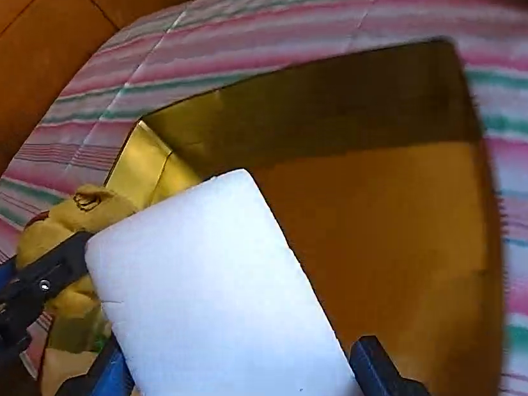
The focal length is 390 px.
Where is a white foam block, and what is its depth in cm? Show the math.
Location: (242, 373)
Opposite edges: (141, 392), (320, 306)
Apparent span = √((320 - 141)² + (392 - 306)²) = 199 px
True span ≈ 5.8 cm
Depth = focal length · true span / apparent span = 390 · 5.8 / 199 = 11.4 cm
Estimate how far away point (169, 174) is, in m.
0.36
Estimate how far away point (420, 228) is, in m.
0.21
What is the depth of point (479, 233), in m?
0.19
